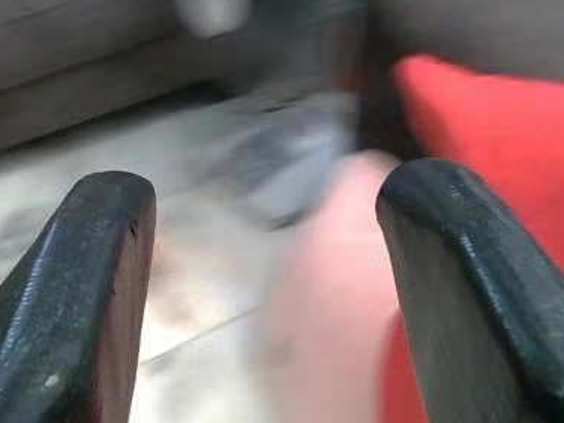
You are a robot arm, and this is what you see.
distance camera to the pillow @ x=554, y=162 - 33 cm.
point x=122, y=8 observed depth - 85 cm.
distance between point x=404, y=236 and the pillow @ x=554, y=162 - 27 cm.
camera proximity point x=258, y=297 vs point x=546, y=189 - Point x=546, y=189.
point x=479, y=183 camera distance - 9 cm.
